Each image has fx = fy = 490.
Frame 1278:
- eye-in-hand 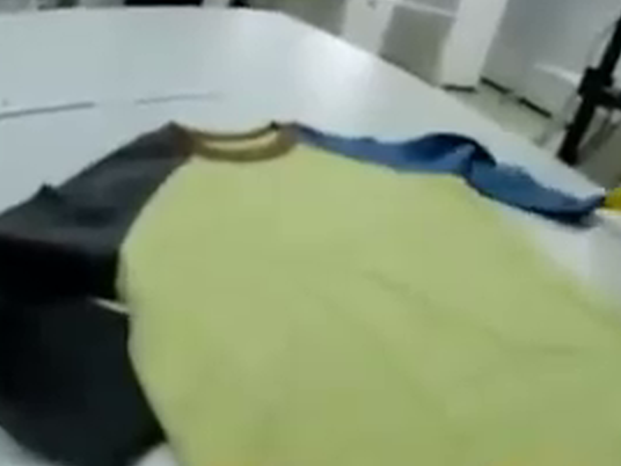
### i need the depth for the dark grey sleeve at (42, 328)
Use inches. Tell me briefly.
It's roughly 8.8 in from the lens.

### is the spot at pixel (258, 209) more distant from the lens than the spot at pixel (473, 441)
Yes.

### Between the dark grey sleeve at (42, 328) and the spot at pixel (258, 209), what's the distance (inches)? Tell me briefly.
I get 7.2 in.

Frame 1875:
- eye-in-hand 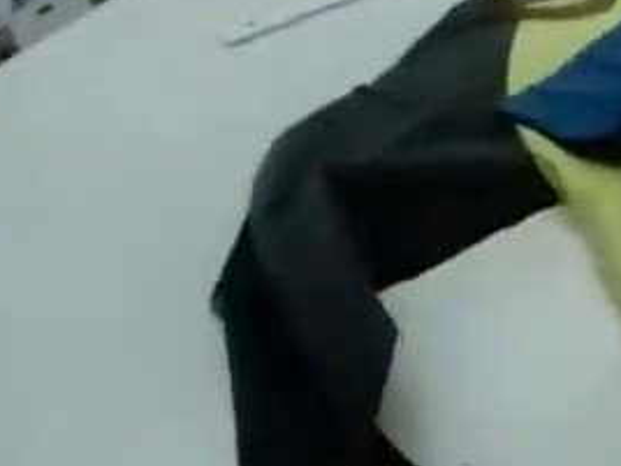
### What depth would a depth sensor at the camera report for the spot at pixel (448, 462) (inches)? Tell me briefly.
The spot at pixel (448, 462) sits about 5.1 in away.

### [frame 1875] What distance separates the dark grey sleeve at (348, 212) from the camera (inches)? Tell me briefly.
I'd say 7.6 in.

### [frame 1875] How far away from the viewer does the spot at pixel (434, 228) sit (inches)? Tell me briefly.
Around 7.3 in.

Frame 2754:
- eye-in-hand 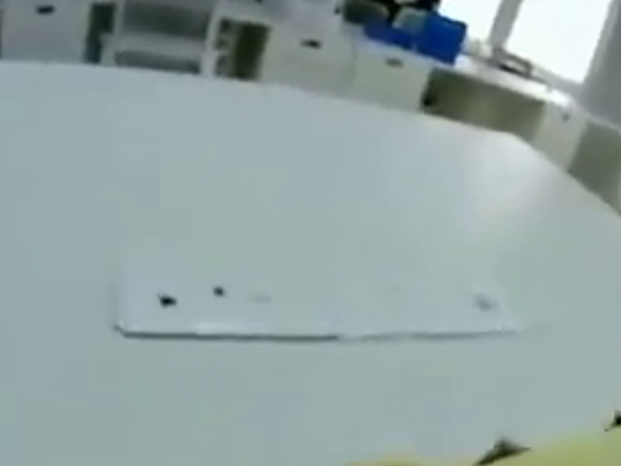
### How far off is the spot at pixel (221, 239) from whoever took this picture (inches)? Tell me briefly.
Estimated at 13.5 in.

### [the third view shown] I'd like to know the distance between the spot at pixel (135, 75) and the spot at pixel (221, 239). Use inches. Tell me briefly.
Roughly 18.3 in in a straight line.

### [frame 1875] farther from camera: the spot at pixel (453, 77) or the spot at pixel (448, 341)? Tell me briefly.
That's the spot at pixel (453, 77).

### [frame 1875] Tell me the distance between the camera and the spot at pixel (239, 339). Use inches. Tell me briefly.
Approximately 6.9 in.

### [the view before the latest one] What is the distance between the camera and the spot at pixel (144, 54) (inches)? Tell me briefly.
The depth is 18.6 in.

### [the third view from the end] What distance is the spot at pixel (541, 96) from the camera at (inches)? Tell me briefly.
Roughly 169.6 in from the viewpoint.

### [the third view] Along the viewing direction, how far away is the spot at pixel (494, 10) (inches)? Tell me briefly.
The depth is 216.6 in.

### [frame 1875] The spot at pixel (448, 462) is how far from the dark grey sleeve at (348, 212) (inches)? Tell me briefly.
About 4.0 in, straight-line.

